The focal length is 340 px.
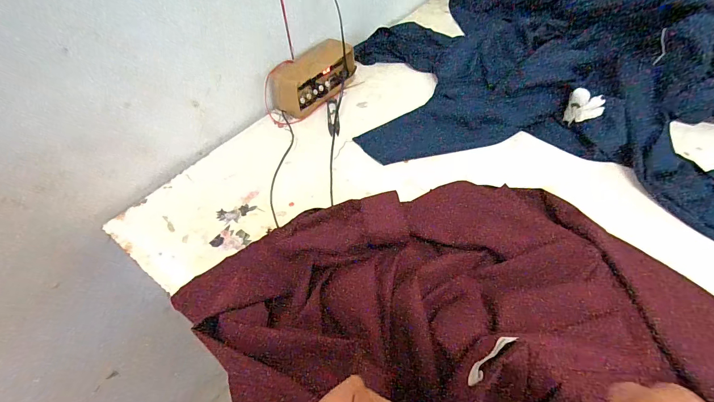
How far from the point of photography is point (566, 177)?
549mm

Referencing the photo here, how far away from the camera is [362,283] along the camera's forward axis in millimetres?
405

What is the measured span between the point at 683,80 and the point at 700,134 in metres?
0.10

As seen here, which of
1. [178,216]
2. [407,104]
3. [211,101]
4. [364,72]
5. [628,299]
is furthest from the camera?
[364,72]

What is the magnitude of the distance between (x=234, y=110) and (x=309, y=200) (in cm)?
24.7

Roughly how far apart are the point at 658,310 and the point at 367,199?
0.34 metres

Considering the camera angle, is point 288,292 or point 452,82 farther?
point 452,82

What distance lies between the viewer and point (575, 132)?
1.941ft

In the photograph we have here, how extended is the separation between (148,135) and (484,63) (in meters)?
0.65

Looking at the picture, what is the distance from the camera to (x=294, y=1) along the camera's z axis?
0.65m

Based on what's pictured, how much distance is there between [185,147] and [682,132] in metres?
0.88

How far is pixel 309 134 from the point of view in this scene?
0.65 m

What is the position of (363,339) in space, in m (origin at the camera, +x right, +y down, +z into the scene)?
(0.007, 0.149, 0.367)

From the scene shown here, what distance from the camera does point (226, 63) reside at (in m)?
0.60

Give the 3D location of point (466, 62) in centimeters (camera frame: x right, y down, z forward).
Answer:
(23.7, -30.0, 73.9)

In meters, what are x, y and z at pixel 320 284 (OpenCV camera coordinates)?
(-0.044, 0.100, 0.410)

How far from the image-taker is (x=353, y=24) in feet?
2.78

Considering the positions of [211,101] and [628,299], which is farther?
[211,101]

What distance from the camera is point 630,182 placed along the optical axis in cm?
53.1

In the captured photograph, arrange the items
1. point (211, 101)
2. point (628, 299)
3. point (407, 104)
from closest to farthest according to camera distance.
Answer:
point (628, 299) → point (211, 101) → point (407, 104)

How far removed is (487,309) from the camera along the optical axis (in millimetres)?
374

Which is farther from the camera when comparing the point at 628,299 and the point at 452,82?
the point at 452,82

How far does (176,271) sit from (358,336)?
285 millimetres
